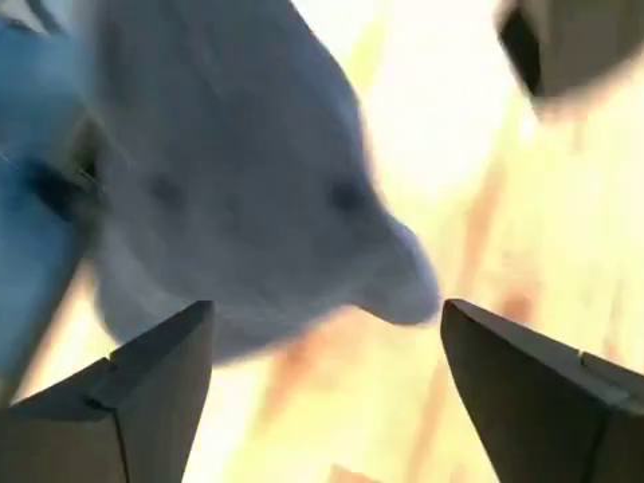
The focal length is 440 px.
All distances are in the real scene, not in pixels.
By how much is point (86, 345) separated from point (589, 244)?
0.983 ft

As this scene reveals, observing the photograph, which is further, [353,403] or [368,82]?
[368,82]

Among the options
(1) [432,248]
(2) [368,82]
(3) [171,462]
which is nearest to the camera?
(3) [171,462]

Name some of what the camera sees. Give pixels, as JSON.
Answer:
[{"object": "hat", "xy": [232, 201]}]

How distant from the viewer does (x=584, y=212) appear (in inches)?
10.10

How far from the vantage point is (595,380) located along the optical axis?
0.070m

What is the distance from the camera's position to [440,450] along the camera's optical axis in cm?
22.5

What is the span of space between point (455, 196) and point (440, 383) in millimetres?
108

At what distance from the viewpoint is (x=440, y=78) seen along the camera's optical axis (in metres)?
0.295

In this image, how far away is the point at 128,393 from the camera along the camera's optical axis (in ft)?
0.195

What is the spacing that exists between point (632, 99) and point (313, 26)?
0.698 ft

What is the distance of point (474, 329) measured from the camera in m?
0.093

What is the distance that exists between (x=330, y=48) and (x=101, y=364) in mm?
294

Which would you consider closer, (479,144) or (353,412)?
(353,412)

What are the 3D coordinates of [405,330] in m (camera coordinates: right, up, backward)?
(0.046, -0.049, -0.244)

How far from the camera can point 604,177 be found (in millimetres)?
262

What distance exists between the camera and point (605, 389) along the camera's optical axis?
0.219 ft

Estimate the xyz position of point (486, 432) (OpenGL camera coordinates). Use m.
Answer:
(0.033, -0.039, -0.090)
